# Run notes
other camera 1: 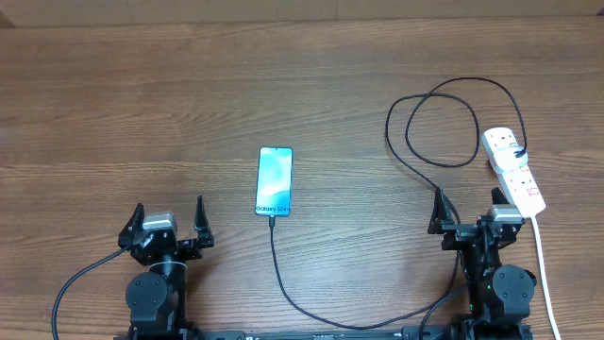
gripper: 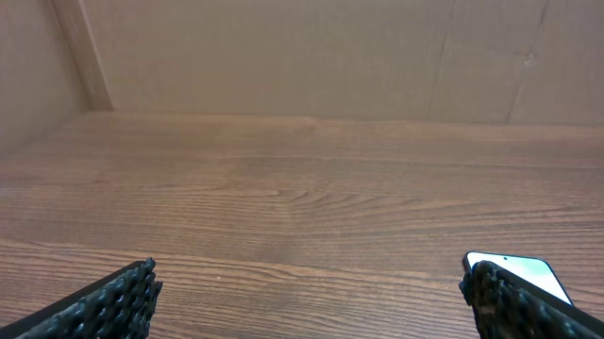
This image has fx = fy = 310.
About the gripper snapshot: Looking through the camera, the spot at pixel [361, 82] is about 57.6 cm away.
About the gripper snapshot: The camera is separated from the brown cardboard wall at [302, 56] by 56.6 cm.
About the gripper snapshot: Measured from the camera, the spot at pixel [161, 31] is 57.1 cm away.
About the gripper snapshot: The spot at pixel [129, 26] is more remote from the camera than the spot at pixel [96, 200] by 17.3 cm.
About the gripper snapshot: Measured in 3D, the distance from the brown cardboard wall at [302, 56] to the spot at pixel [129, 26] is 33.3 cm.
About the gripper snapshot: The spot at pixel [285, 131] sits 56.4 cm from the camera.
